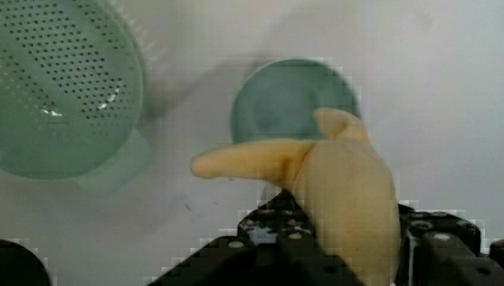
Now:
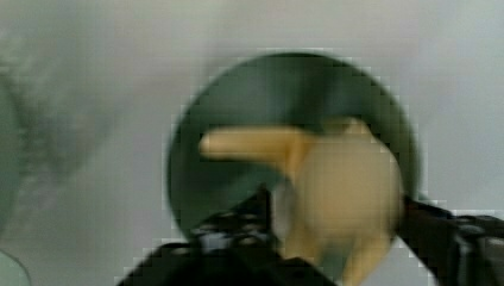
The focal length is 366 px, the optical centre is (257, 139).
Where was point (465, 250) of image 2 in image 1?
on the gripper
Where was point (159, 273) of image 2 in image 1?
on the gripper
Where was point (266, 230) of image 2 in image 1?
on the gripper
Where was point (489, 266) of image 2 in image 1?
on the gripper
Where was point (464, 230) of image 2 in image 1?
on the gripper
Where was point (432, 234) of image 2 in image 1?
on the gripper
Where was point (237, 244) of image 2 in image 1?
on the gripper
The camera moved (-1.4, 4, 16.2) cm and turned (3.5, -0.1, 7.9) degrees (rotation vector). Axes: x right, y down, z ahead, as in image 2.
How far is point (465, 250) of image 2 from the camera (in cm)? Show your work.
Same point in image 1: it moves with the camera, so can't triangulate
Estimated depth ≈ 12.3 cm
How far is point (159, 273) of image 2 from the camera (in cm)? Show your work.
Same point in image 1: it moves with the camera, so can't triangulate
Estimated depth ≈ 9.0 cm
